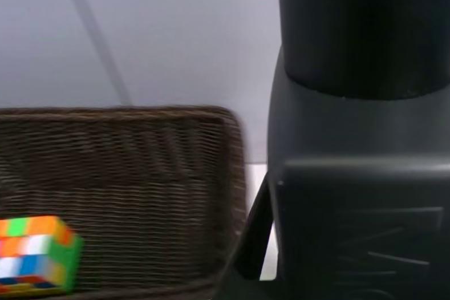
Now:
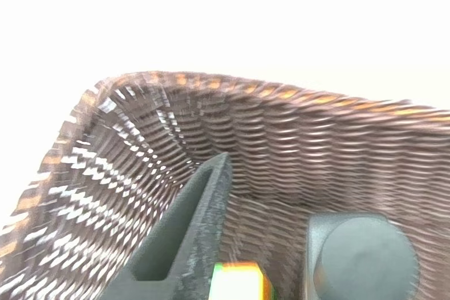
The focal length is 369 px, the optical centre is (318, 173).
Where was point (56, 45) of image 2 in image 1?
out of view
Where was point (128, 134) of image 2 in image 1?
out of view
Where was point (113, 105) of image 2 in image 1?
out of view
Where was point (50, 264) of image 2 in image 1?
out of view
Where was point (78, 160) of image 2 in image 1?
out of view
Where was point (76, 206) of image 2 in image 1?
out of view
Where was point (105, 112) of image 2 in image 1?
out of view
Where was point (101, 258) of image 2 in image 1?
out of view
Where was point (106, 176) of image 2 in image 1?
out of view
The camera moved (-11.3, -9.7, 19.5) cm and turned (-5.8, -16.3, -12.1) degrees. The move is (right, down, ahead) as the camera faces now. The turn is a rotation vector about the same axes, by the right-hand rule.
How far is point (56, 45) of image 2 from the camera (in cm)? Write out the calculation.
In image 1: out of view, so can't triangulate
Estimated depth ≈ 38.6 cm
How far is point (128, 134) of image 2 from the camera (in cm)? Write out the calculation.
In image 1: out of view, so can't triangulate
Estimated depth ≈ 23.0 cm
